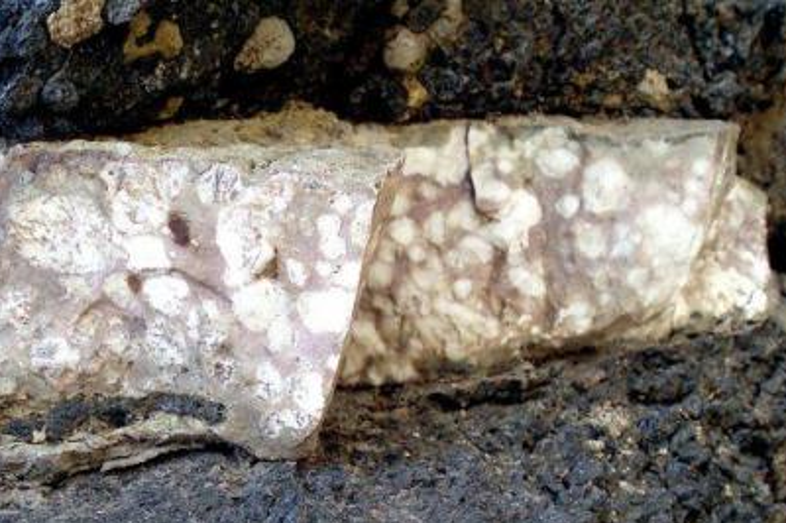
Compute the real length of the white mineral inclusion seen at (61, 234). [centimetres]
3.1 cm
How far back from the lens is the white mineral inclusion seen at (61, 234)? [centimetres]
57.0 cm
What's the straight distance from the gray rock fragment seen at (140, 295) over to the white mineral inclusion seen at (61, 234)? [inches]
1.2 in
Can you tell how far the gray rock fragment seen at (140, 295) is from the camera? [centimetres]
57.2 cm
